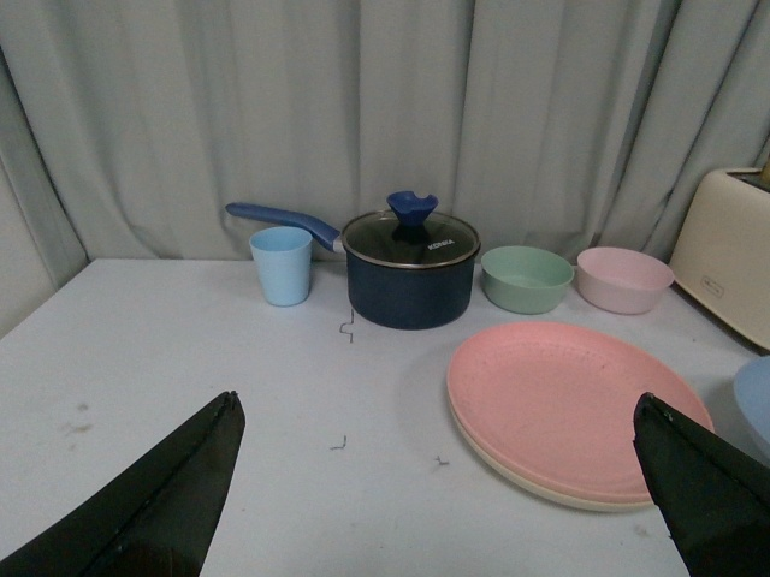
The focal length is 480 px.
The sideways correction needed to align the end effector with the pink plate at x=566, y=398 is 16.7 centimeters right.
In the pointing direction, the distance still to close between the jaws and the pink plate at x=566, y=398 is 27.3 centimeters.
